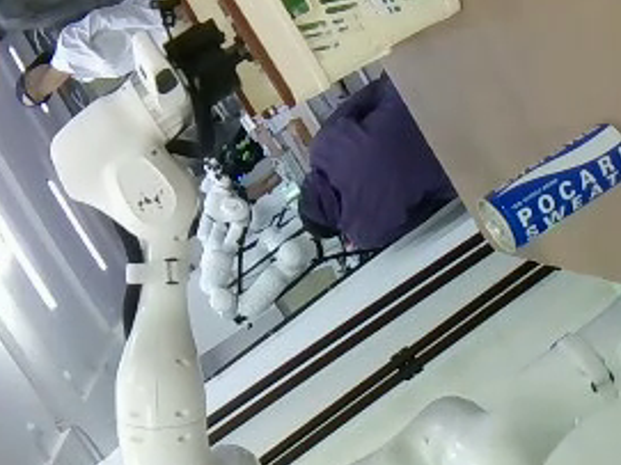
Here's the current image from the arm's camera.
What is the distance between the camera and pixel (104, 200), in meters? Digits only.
0.930
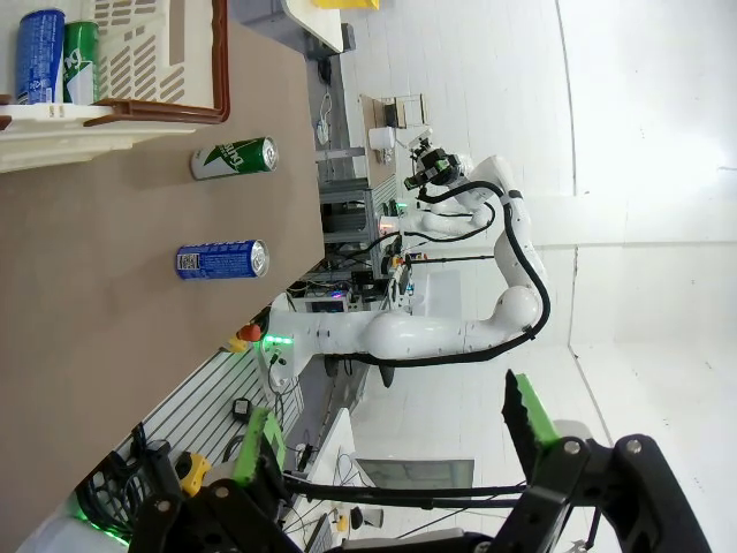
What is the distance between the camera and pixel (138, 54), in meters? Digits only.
0.335
